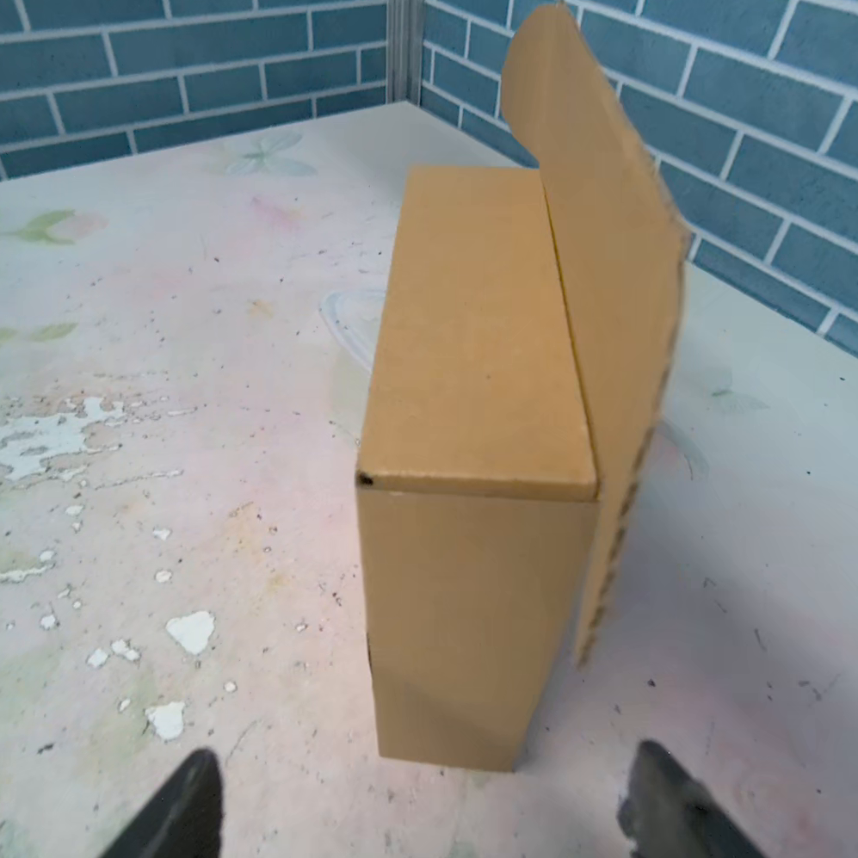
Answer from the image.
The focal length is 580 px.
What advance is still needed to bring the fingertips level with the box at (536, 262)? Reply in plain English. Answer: Moving straight along its axis, the tool tip reaches the level of the box at (536, 262) after 11.1 cm.
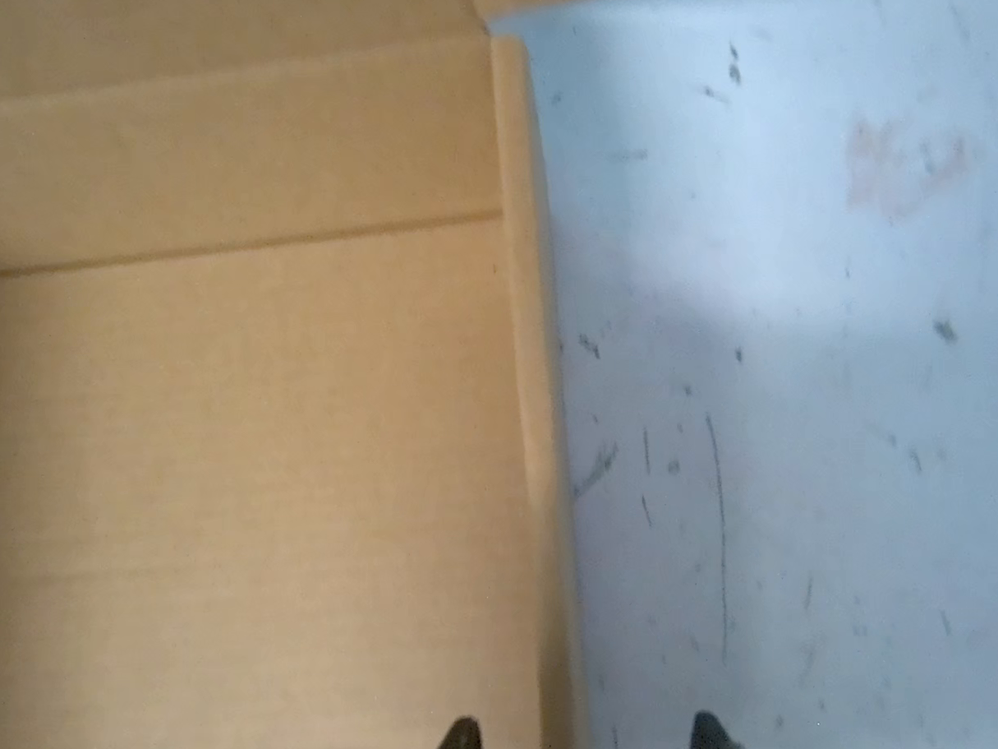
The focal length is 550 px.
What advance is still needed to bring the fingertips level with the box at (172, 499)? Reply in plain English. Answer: Moving straight along its axis, the tool tip reaches the level of the box at (172, 499) after 5.1 cm.
